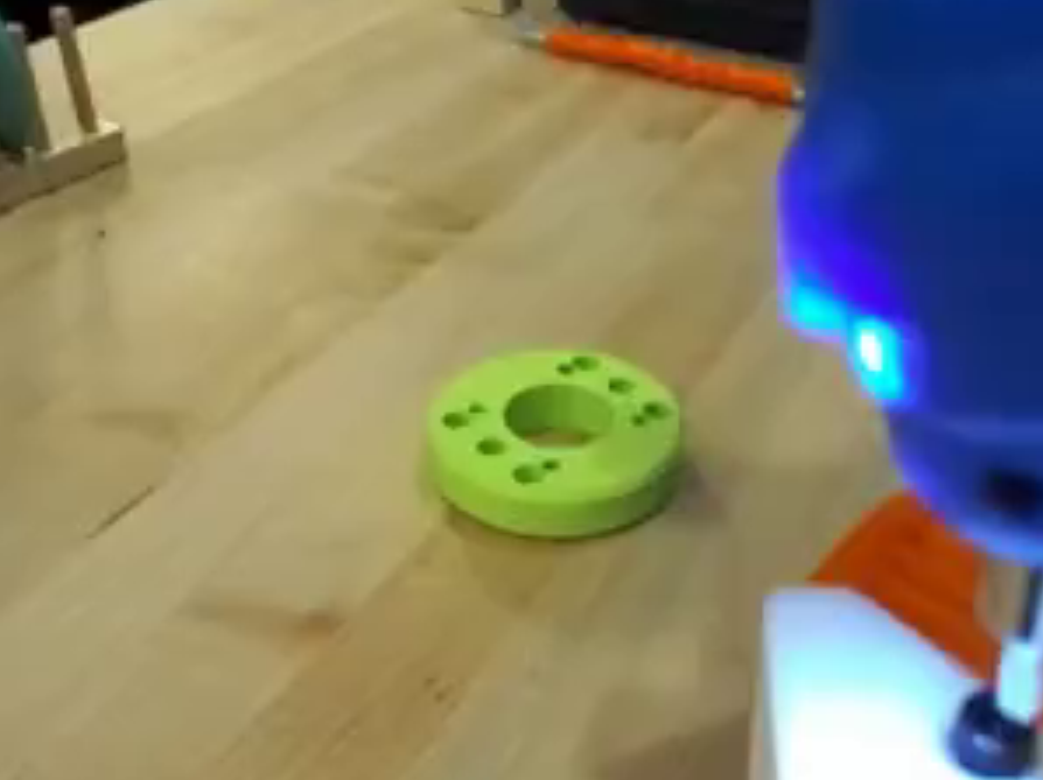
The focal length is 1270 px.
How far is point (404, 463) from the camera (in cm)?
44.3
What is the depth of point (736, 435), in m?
0.474
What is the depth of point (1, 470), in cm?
42.2
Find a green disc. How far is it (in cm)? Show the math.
Position in the image: (554, 424)
Opposite edges: (428, 444), (680, 444)
Apparent size = 680 - 428 = 252 px
Real size ≈ 8.4 cm
Depth = focal length * real size / apparent size = 1270 * 8.4 / 252 = 42.3 cm
